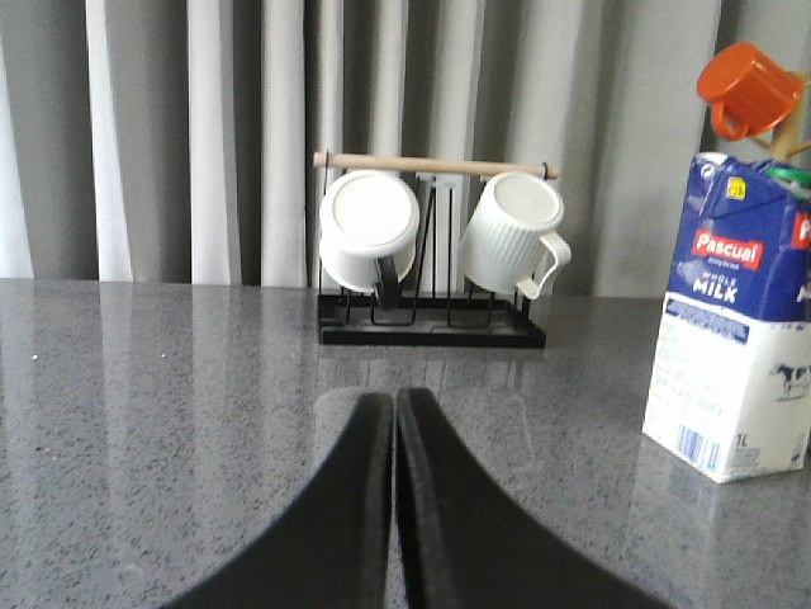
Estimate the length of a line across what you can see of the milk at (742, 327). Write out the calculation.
Physical size ≈ 19.9 cm
Opposite edges: (718, 482), (769, 162)
Apparent size = √((769 − 718)² + (482 − 162)²) = 324 px
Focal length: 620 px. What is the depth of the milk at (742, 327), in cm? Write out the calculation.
Distance from the camera = focal length × physical size ÷ apparent size = 620 × 19.9 ÷ 324 = 38.1 cm
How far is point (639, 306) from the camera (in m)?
0.783
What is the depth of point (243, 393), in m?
0.469
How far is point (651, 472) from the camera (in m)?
0.399
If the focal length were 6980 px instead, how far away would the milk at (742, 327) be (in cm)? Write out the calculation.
Distance from the camera = focal length × physical size ÷ apparent size = 6980 × 19.9 ÷ 324 = 428.7 cm
